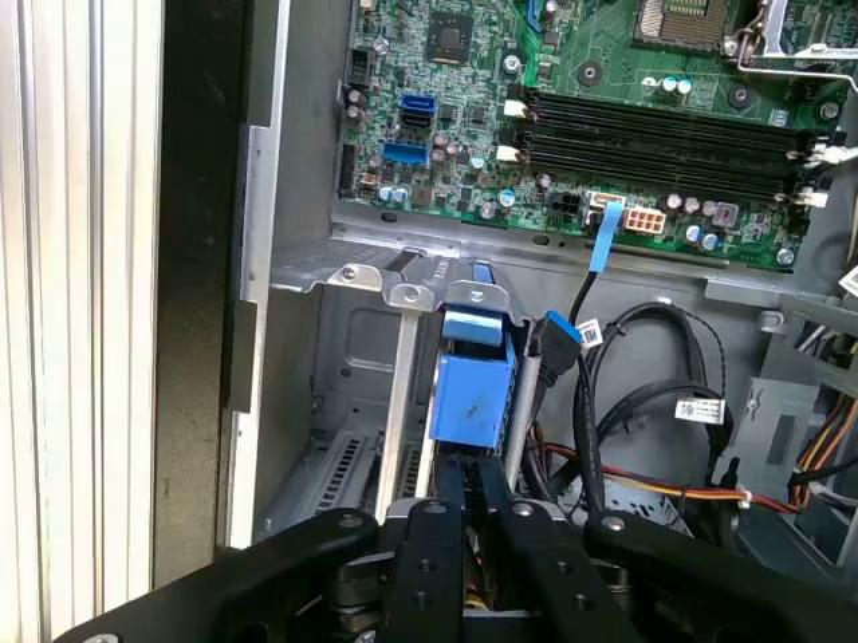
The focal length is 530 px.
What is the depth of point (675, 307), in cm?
29.7
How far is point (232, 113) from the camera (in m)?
0.127
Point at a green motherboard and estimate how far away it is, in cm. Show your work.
Position in the image: (523, 114)
Edge pixels: (345, 80), (829, 143)
Size in pixels = √((829 - 345)² + (143 - 80)²) = 488 px
Physical size ≈ 23.5 cm
Distance from the camera = focal length · physical size / size in pixels = 530 · 23.5 / 488 = 25.5 cm
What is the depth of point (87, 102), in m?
0.299
